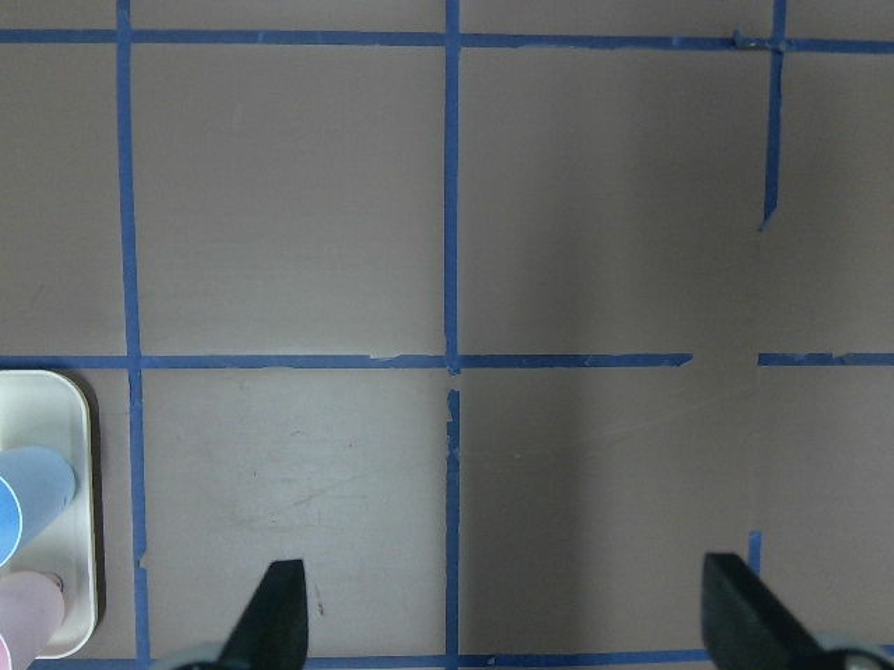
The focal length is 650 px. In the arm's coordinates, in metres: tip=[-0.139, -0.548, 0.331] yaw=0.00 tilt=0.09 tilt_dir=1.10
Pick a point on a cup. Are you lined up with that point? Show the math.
Cup: pixel (35, 475)
Spot straight below the gripper: (453, 399)
Error right in the picture ~ -0.289 m
Error up in the picture ~ -0.038 m
Picture right, in the arm's axes = (cos(yaw), sin(yaw)) = (cos(0.00), sin(0.00)) = (1.000, 0.000)
Picture up, in the arm's axes = (-sin(yaw), cos(yaw)) = (0.000, 1.000)
Move = error right * picture right + error up * picture up = -0.289 * (1.000, 0.000) + (-0.038) * (0.000, 1.000) = (-0.289, -0.038) m
New position = tip + move = (-0.139, -0.548) + (-0.289, -0.038) = (-0.428, -0.586) m
Distance to move = sqrt((-0.289)**2 + (-0.038)**2) = 0.291 m
Lined up (within 0.02 m)? 0.291 >= 0.02, so no
